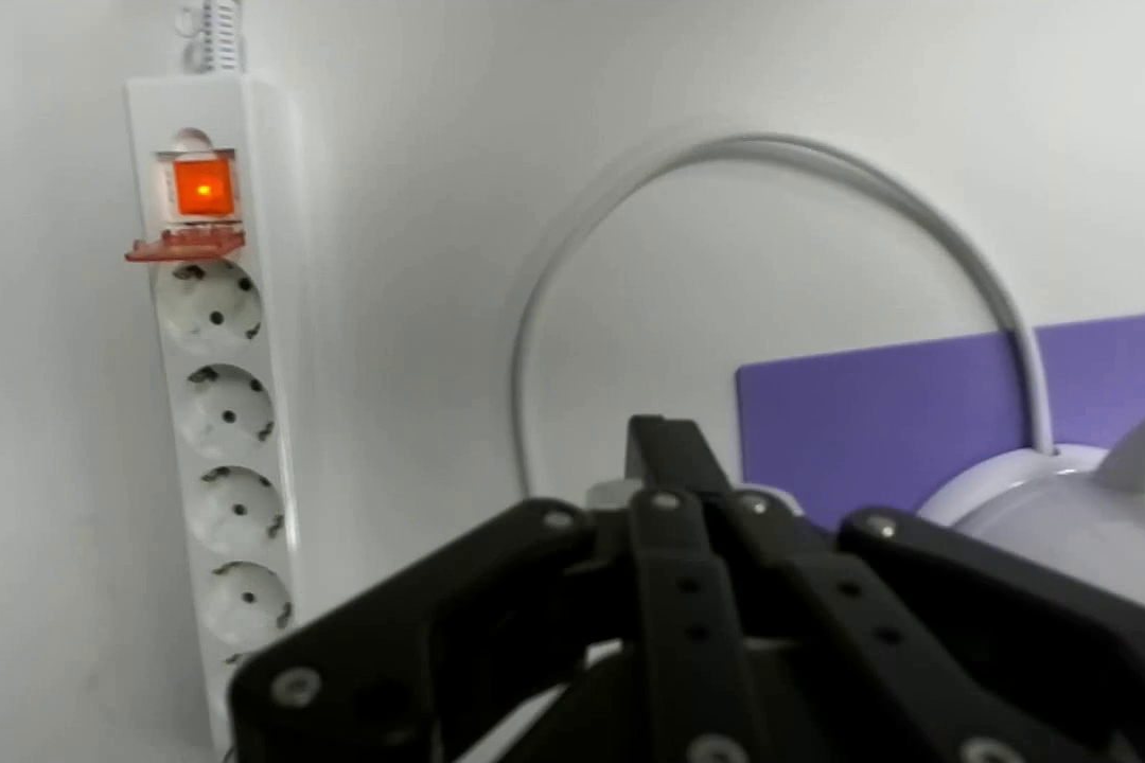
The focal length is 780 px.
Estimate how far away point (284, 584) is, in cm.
32.2
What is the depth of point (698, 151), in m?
0.31
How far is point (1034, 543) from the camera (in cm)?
28.2
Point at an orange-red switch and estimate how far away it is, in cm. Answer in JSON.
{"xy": [199, 176], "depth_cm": 29.0}
